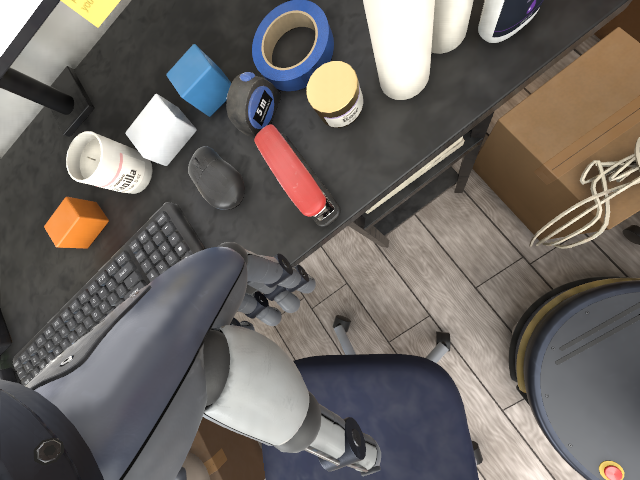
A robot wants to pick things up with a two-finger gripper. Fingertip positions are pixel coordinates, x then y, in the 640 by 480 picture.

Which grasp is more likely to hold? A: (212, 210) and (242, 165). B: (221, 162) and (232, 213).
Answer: A

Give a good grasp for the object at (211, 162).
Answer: [[200, 199], [239, 156]]

